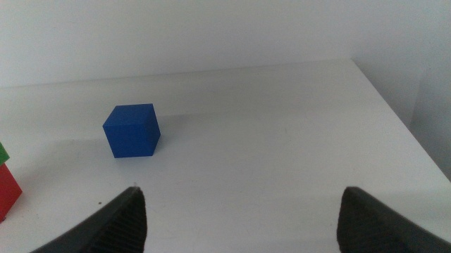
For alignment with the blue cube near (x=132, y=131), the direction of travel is left.
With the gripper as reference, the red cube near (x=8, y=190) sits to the left.
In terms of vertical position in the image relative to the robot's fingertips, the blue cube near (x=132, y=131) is further up.
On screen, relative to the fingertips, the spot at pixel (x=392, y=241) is lower.
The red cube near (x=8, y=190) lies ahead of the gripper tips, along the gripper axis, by 0.206 meters.
